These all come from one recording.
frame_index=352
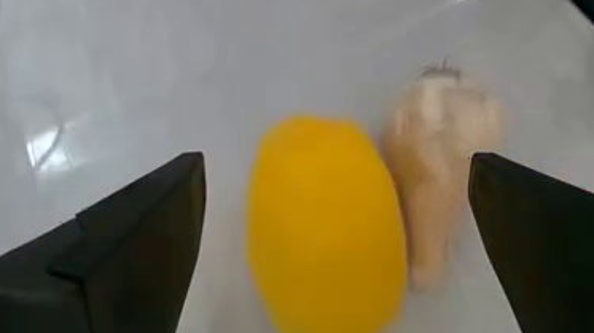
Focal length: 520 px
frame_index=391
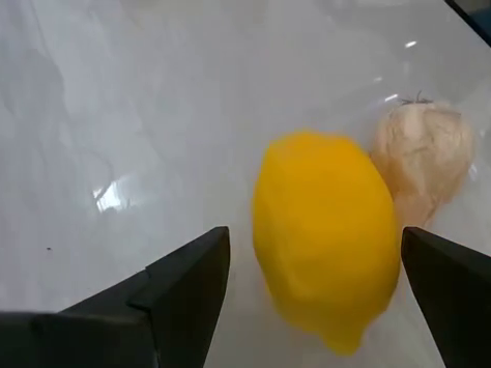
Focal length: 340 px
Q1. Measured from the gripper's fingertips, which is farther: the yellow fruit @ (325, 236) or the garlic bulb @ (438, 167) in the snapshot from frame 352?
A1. garlic bulb

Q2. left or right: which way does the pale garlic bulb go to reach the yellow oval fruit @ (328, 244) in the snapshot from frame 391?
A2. left

